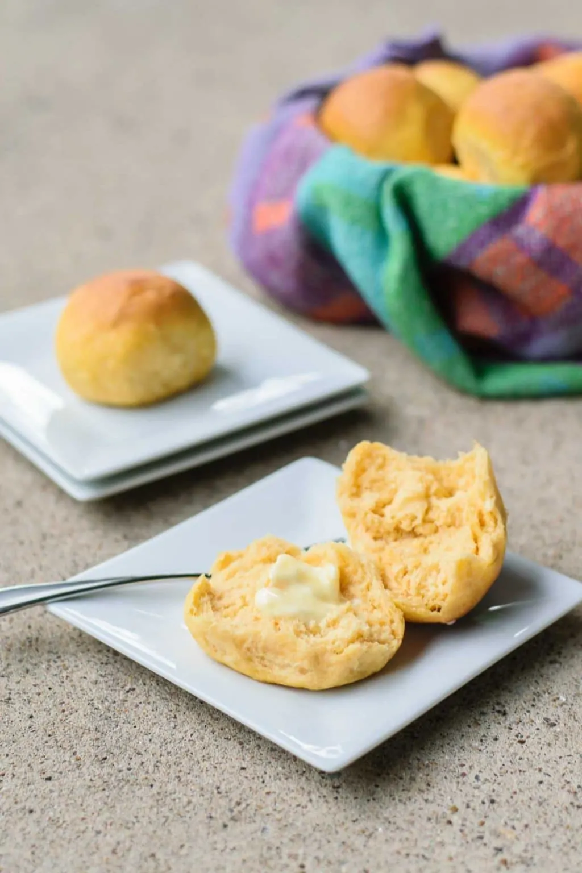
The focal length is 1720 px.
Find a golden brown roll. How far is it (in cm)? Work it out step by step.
Pixel: (296, 615)
Edges: (186, 601), (402, 627)
Apparent size = sqrt((402 - 186)^2 + (627 - 601)^2) = 218 px
Actual size ≈ 7.2 cm
Distance from the camera = focal length * actual size / apparent size = 1720 * 7.2 / 218 = 56.8 cm
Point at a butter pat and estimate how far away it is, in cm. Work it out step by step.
Pixel: (299, 590)
Edges: (255, 594), (339, 586)
Apparent size = sqrt((339 - 255)^2 + (594 - 586)^2) = 84 px
Actual size ≈ 2.8 cm
Distance from the camera = focal length * actual size / apparent size = 1720 * 2.8 / 84 = 57.3 cm
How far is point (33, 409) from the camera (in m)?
0.726
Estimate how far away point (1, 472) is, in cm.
72.3
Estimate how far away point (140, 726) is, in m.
0.574
